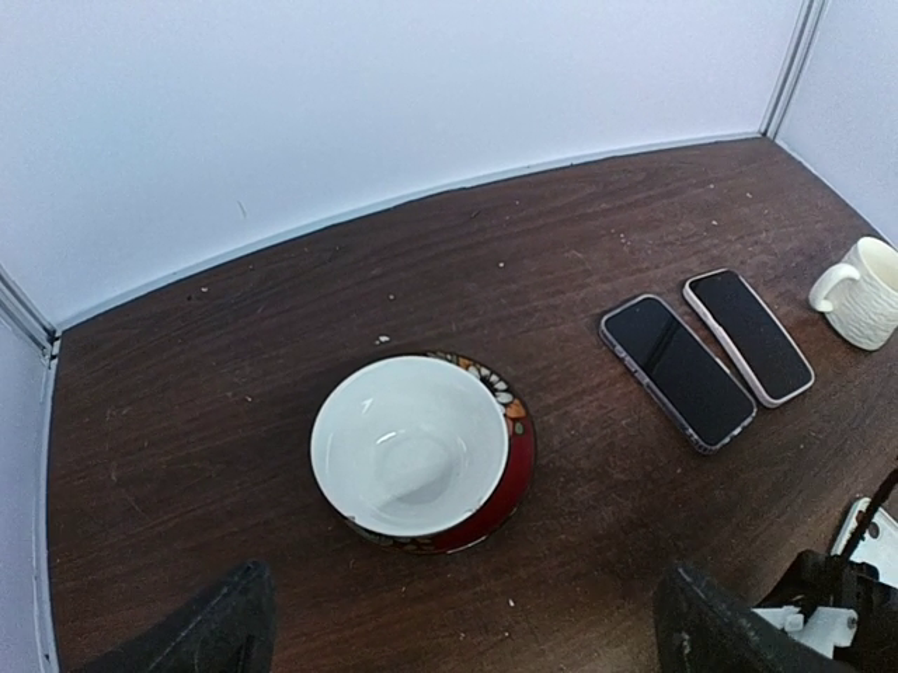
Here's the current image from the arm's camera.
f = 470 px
Query: After mirroring the image left-to-right, is the phone case at (x=612, y=344) on the left or right side?
Result: left
Query: Which vertical edge of the frame is the closest one to the phone case at (x=612, y=344), right or left?
Result: right
